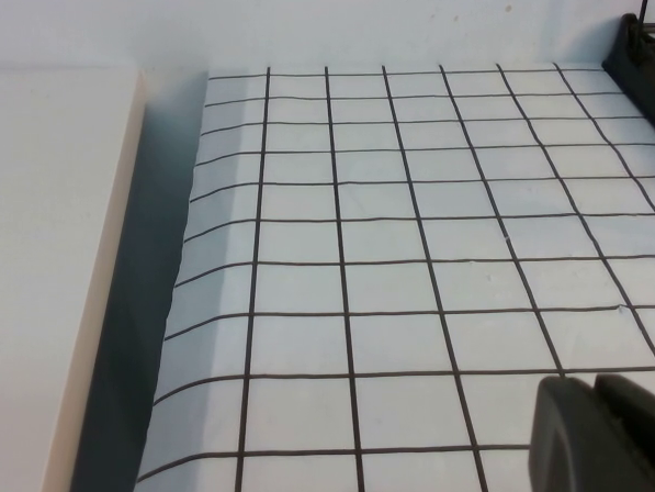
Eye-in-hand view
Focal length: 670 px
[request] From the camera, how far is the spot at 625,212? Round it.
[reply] Maybe 0.46 m.
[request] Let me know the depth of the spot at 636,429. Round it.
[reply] Approximately 0.09 m.
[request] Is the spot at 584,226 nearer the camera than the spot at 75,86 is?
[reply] yes
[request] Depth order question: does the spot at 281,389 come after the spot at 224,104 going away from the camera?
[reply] no
